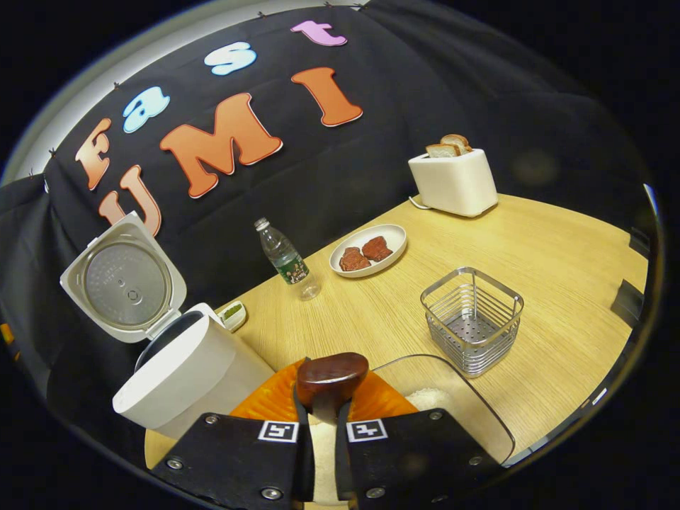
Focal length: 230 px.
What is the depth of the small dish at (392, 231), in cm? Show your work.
Physical size ≈ 20.2 cm
Edges: (331, 267), (406, 235)
Apparent size = √((406 - 331)² + (267 - 235)²) = 82 px
Depth = focal length × physical size / apparent size = 230 × 20.2 / 82 = 56.7 cm
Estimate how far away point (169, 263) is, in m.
0.366
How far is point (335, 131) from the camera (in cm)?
63.4
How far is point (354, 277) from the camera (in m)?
0.477
